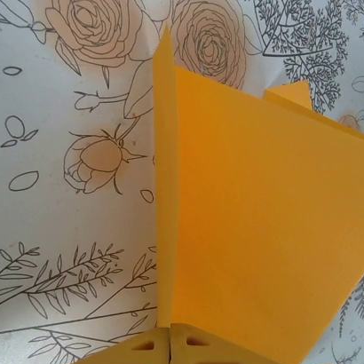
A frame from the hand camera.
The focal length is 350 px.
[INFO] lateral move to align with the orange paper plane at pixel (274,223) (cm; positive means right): +3.4
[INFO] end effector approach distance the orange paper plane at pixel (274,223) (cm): 3.2
